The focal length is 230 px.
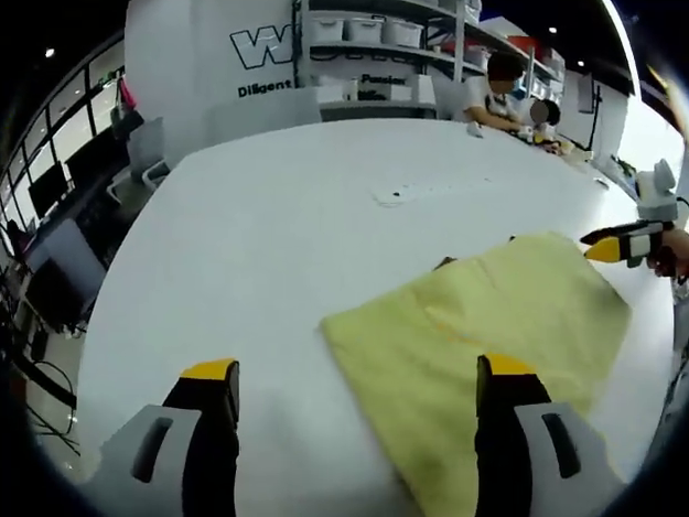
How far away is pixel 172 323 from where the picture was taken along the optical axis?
0.593ft

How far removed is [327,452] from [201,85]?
8.281 ft

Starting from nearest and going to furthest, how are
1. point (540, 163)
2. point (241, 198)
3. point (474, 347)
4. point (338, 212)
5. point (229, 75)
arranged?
point (474, 347), point (338, 212), point (241, 198), point (540, 163), point (229, 75)

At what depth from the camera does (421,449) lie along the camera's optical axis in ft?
0.349

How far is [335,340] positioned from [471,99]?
4.816 ft

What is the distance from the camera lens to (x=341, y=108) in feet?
6.338

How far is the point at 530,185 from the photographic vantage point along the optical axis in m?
0.391

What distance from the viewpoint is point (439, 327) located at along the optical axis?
16.8 centimetres

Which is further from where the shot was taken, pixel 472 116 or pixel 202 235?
pixel 472 116

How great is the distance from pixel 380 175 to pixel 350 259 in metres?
0.211

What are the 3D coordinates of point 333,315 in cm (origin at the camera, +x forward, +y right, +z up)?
(18.6, -0.9, -4.6)

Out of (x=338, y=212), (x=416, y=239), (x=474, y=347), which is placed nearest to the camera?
(x=474, y=347)

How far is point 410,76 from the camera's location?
1769mm

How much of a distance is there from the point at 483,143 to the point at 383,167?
48.5 cm

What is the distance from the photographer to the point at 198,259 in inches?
9.65

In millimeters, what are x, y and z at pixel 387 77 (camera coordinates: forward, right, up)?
(2064, 476, 2077)

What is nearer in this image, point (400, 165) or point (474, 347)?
point (474, 347)

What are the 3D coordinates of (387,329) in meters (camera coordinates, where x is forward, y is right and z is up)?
(0.173, 0.033, -0.055)

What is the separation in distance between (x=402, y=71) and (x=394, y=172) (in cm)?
271.3

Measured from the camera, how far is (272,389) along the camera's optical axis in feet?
0.474

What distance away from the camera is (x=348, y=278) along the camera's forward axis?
0.220 meters

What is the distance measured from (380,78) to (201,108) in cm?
193.6

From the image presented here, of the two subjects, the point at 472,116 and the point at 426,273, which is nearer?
the point at 426,273
